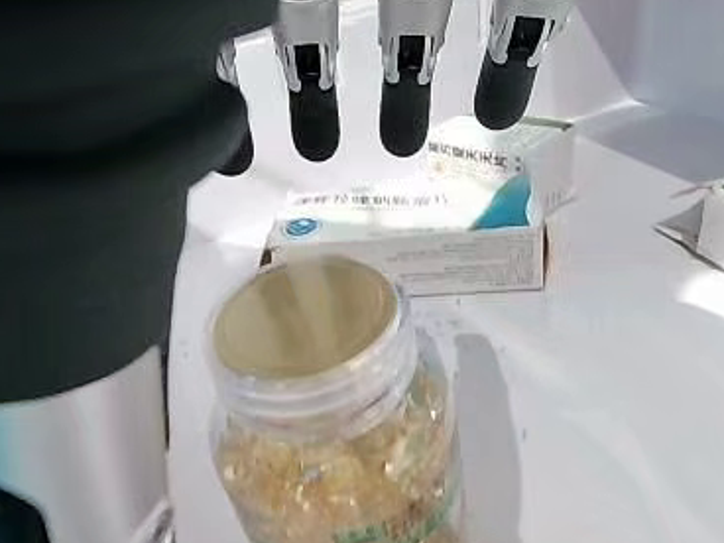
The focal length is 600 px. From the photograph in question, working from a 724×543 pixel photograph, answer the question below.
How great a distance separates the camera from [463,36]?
0.348 meters

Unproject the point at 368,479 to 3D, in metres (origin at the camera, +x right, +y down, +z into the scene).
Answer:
(0.001, 0.045, 0.129)

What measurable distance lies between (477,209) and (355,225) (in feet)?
0.193

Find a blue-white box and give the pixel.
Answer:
(412, 225)

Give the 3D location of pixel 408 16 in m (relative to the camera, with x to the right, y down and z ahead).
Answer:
(0.010, -0.054, 0.131)

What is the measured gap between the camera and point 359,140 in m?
0.343

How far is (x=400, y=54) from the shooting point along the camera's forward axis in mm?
137

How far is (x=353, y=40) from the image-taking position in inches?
12.83

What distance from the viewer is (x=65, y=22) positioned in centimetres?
4.7

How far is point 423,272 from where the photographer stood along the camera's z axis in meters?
0.280

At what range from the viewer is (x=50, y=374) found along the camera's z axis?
0.199ft

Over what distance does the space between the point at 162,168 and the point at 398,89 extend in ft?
0.329

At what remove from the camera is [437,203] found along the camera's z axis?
29.6 centimetres
